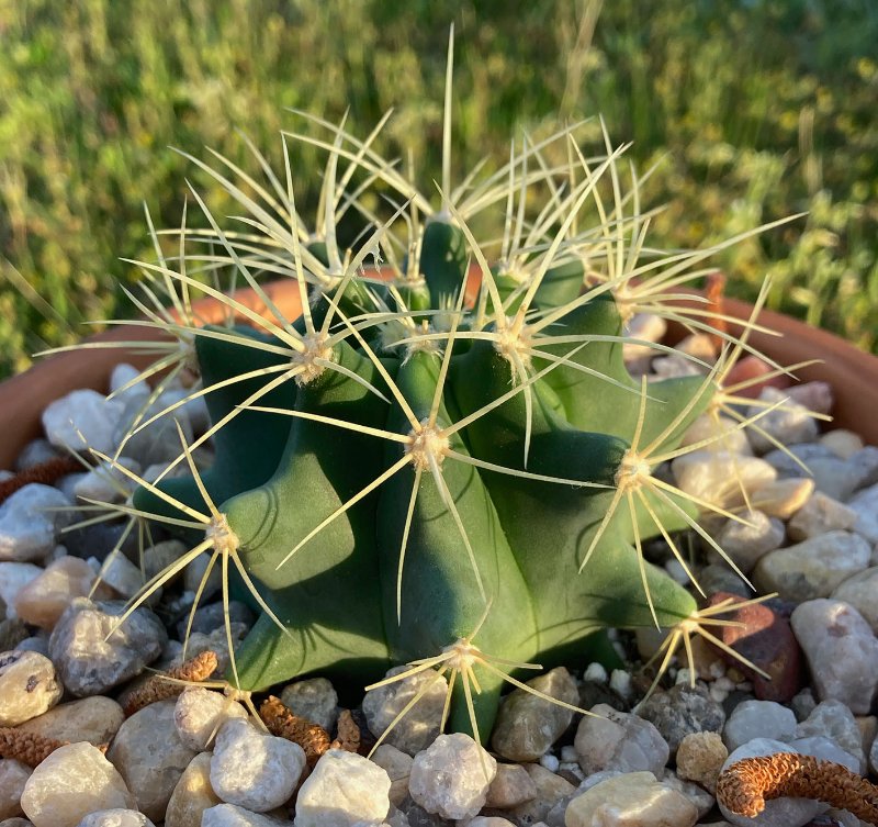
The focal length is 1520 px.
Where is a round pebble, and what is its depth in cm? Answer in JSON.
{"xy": [150, 757], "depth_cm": 25.1}
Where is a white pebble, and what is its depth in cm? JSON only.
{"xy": [619, 742], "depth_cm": 25.2}
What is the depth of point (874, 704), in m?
0.268
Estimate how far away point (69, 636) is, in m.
0.265
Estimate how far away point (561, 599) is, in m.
0.250
